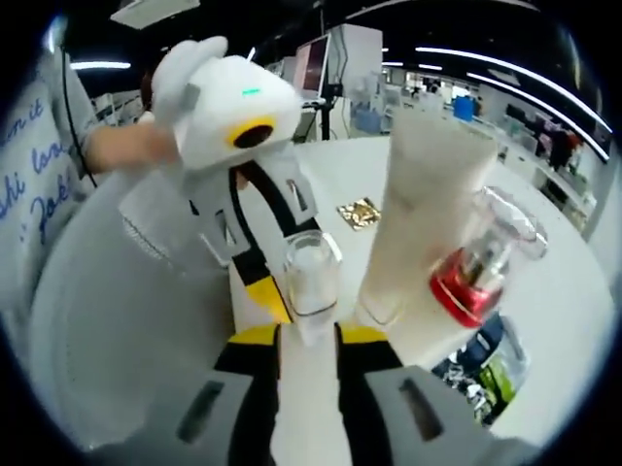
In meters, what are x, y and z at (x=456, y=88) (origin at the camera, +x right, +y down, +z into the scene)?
(3.320, -3.235, 2.812)

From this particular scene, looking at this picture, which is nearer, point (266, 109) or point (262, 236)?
point (266, 109)

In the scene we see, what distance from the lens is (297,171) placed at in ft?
0.508

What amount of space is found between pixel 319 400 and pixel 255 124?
0.669 feet

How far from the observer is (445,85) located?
2.998m

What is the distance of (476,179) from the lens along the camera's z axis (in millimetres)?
59

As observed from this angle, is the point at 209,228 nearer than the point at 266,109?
No

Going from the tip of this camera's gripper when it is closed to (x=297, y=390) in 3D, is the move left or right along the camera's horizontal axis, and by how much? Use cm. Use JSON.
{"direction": "left", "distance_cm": 2.1}

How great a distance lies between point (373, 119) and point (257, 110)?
11.944 ft

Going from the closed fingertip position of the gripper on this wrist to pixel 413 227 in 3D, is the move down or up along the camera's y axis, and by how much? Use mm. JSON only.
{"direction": "up", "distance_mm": 58}

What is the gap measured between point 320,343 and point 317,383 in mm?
41

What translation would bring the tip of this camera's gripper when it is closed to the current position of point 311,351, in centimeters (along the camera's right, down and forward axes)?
(-0.9, 5.6, 3.9)

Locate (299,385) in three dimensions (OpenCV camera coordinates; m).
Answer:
(-0.008, 0.135, 0.142)

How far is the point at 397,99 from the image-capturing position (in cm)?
259.4

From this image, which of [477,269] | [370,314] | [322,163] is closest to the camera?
[477,269]

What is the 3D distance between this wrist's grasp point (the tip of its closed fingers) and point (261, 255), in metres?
0.060

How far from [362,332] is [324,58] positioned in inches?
27.27

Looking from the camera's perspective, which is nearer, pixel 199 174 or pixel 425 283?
pixel 425 283

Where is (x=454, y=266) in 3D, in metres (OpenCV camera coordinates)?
(0.065, 0.016, 0.074)

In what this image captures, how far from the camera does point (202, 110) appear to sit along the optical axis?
7.1cm

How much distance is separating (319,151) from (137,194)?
459 millimetres

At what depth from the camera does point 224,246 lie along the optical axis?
0.129 meters

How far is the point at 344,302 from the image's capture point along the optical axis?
0.206 metres

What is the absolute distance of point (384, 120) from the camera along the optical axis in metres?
3.012

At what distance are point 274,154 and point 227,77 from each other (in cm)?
7.6

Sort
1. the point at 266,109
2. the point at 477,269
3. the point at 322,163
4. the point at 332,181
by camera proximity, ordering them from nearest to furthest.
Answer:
the point at 477,269 → the point at 266,109 → the point at 332,181 → the point at 322,163

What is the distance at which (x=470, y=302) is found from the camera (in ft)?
0.207
